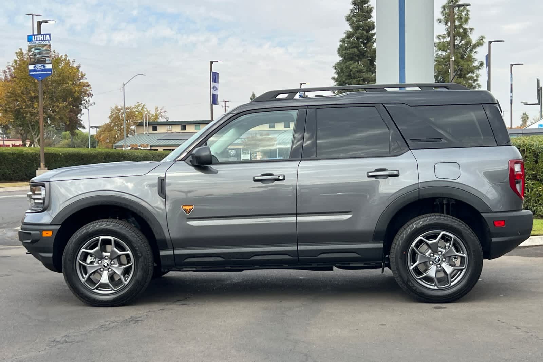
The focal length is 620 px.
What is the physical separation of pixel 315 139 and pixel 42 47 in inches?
1124

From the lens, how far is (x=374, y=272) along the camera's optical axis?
7844 mm

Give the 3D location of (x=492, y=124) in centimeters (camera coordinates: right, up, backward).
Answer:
(214, 55, -601)

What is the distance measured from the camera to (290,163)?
5.93 meters

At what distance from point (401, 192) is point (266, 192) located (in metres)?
1.28

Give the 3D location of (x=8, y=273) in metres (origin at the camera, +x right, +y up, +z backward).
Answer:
(-3.34, -1.17, -7.90)

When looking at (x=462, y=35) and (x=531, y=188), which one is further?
(x=462, y=35)

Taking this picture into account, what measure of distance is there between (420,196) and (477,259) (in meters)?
0.79

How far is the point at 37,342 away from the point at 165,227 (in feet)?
5.20

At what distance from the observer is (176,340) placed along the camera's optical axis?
4789mm

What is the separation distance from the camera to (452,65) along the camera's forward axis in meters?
32.3

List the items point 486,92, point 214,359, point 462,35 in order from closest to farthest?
1. point 214,359
2. point 486,92
3. point 462,35

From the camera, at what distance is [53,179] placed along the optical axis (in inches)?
238

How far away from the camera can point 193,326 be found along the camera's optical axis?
5.22 meters

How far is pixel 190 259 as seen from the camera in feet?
19.5

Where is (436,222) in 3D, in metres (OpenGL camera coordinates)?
(1.55, -0.39, -5.85)

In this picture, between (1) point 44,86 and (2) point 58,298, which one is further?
(1) point 44,86

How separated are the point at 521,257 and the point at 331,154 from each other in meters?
4.32

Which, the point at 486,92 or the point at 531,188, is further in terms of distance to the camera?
the point at 531,188

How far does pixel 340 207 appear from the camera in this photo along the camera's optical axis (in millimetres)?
5855

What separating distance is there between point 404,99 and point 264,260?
2.10 meters

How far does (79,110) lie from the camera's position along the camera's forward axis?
5900 cm

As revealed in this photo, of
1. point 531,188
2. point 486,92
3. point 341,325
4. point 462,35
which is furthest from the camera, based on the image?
point 462,35
